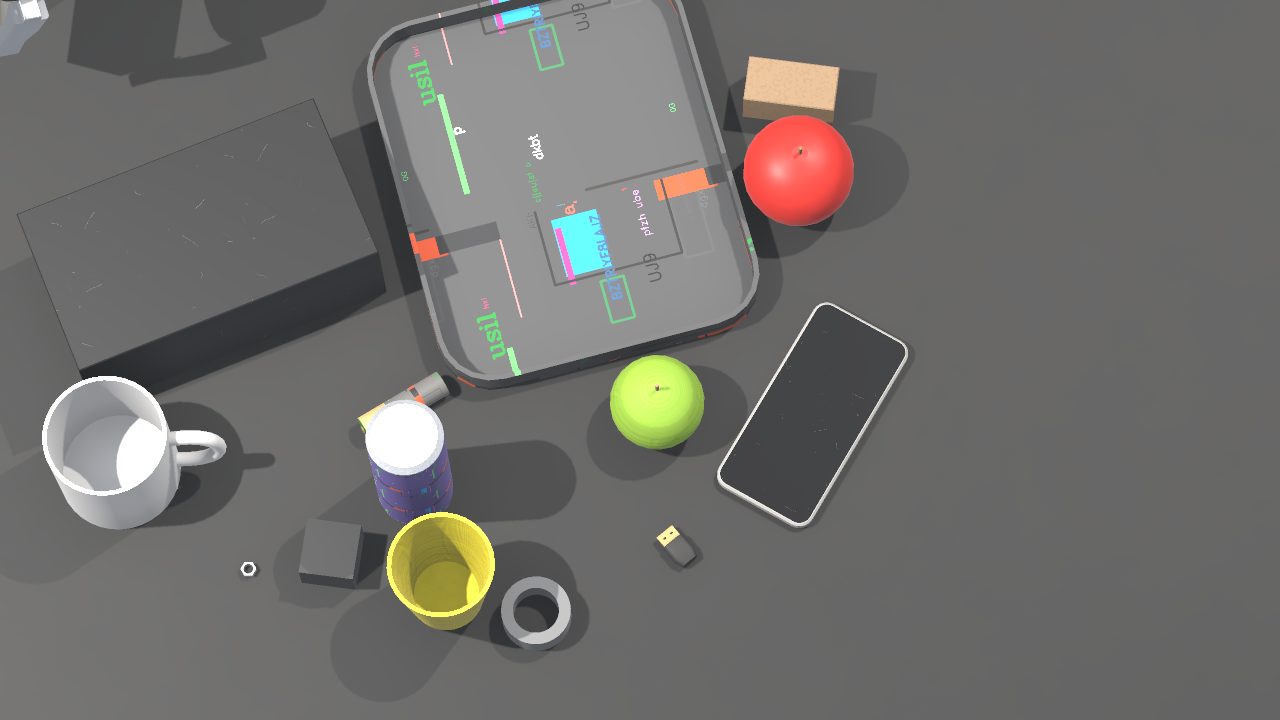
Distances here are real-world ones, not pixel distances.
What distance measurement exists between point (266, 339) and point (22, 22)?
1.043ft

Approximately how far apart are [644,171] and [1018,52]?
0.286 meters

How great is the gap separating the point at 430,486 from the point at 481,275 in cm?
19.9

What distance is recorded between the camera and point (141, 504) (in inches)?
117.58

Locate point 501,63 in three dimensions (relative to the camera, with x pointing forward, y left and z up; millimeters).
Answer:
(3127, 100, 215)

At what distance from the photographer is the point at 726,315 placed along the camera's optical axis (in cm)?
304.7

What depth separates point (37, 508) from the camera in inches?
119.37

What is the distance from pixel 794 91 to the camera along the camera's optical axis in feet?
10.114

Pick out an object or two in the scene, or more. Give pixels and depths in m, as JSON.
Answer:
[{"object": "mug", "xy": [118, 452], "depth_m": 3.040}, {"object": "cup", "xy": [441, 569], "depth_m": 3.012}]

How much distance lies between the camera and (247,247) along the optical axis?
2996mm

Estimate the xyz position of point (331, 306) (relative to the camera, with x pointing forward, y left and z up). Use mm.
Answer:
(3059, 218, 38)

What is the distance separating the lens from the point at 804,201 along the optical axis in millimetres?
3033

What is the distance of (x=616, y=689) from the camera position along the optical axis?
9.809 ft

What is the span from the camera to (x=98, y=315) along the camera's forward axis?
2982 mm

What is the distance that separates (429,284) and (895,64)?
37.5cm
